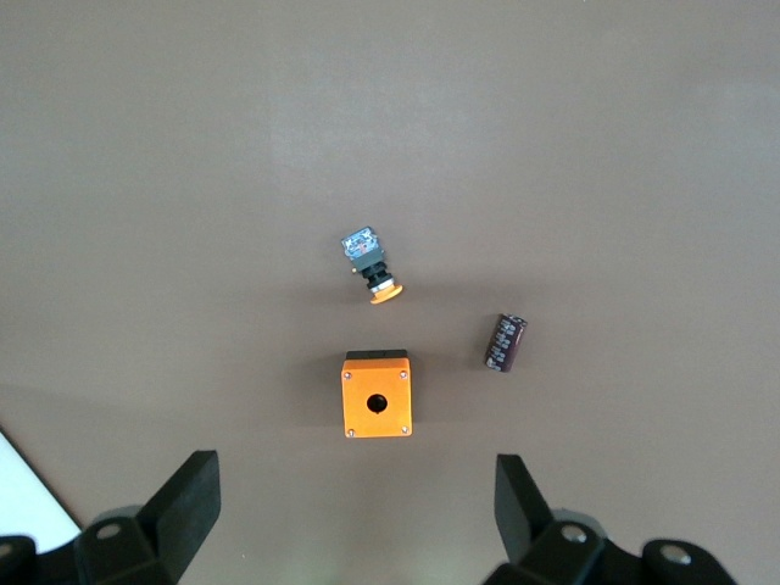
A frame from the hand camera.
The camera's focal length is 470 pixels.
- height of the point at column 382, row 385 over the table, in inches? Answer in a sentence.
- It's 2.4 inches up.
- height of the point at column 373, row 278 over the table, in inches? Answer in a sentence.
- Its height is 0.8 inches.
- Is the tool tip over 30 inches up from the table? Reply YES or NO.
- NO
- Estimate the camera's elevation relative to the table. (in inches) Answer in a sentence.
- It's 20.7 inches up.
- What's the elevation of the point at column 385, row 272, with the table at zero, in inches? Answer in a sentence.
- It's 0.7 inches up.
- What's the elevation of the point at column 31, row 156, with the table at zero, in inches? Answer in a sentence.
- Its height is 0.0 inches.
